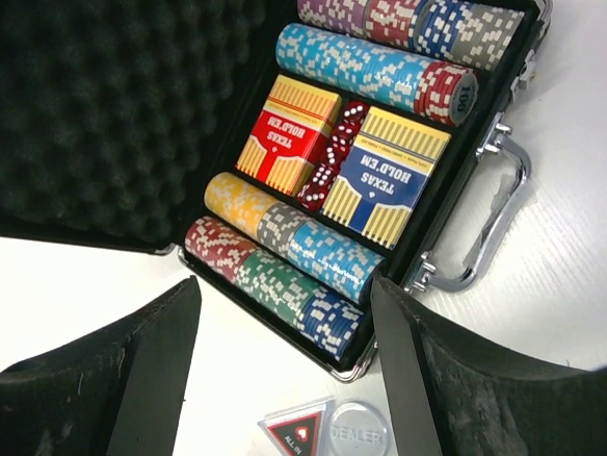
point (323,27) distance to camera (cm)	35
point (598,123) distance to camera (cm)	27
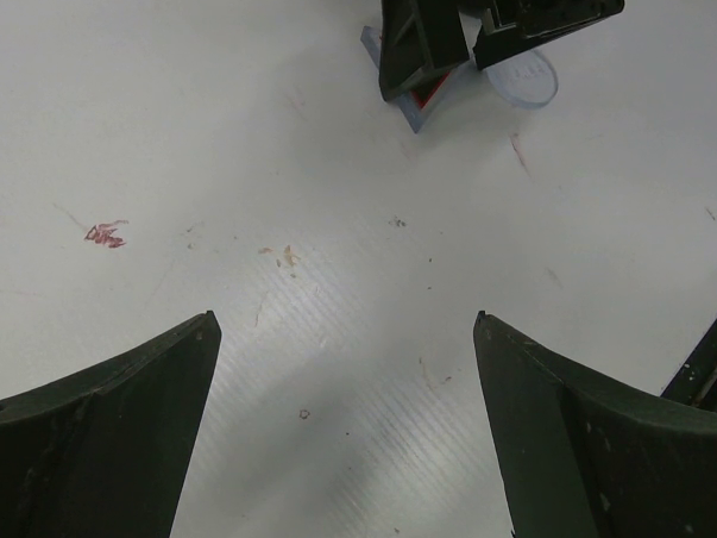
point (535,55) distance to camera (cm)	32
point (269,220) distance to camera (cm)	23
